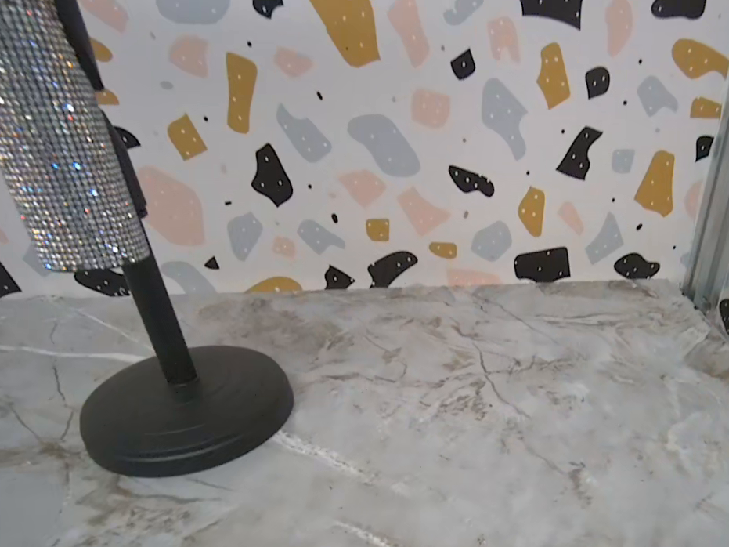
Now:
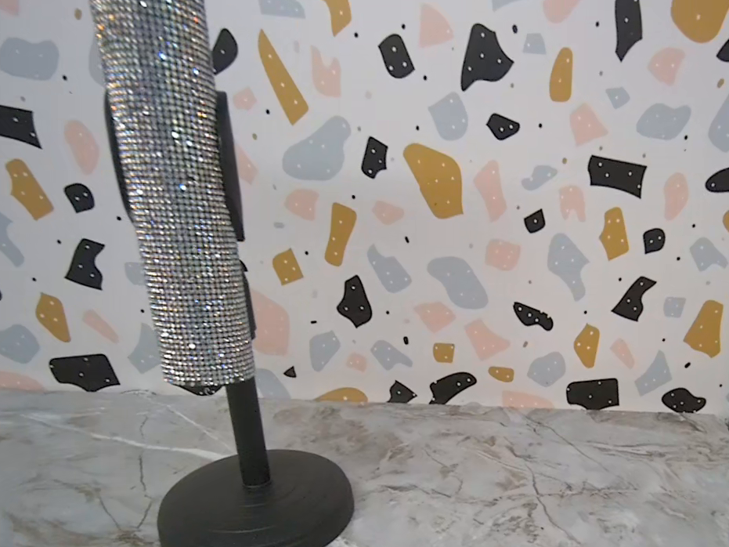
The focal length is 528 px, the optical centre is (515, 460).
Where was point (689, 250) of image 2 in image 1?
[636, 91]
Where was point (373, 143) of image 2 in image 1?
out of view
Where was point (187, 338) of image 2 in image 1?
[55, 213]
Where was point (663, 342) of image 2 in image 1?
[613, 202]
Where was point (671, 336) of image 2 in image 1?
[621, 195]
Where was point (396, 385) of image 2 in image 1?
[331, 271]
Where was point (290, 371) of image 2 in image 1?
[212, 262]
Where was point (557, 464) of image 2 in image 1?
[506, 340]
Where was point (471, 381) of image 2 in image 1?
[412, 260]
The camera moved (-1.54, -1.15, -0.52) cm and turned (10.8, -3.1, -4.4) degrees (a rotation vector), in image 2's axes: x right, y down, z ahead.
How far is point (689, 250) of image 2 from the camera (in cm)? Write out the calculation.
In image 1: (636, 91)
Lens distortion: small, but non-square pixels can throw off triangulation
Depth: about 50.2 cm
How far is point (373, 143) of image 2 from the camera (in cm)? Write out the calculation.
In image 1: out of view, so can't triangulate
Depth: about 44.4 cm
